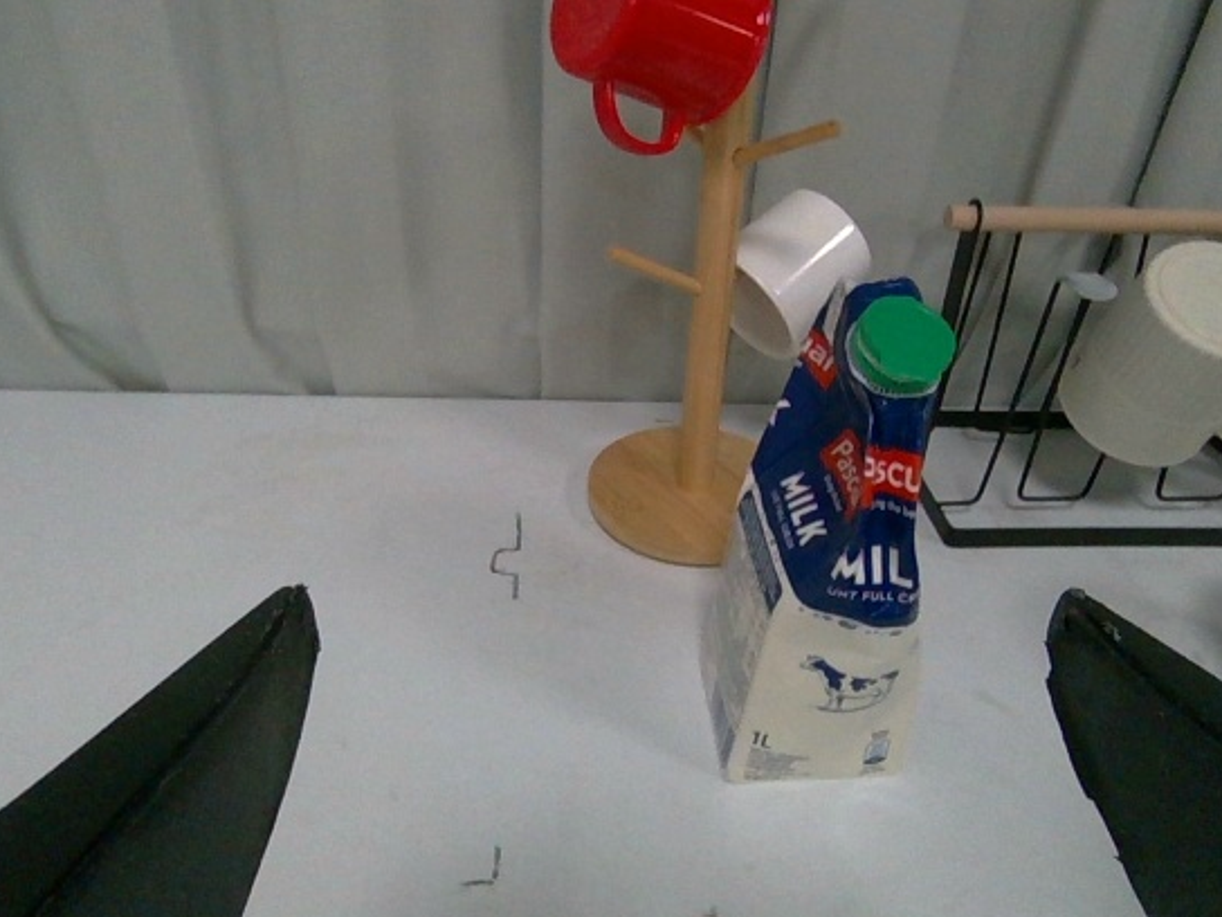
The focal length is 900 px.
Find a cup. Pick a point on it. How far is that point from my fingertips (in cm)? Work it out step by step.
Where the fingertips would meet: pixel (662, 596), depth ≈ 10.2 cm
Cup: pixel (661, 16), depth ≈ 35.0 cm
Ahead = object depth - fingertip depth = 35.0 - 10.2 = 24.8 cm
Right of the fingertips ≈ 2.2 cm
Down from the fingertips ≈ -17.4 cm
Distance = √(ahead² + right² + down²) = √(24.8² + 2.2² + (-17.4)²) = 30.4 cm
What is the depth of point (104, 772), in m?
0.070
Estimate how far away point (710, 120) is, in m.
0.394
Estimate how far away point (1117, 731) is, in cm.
8.8
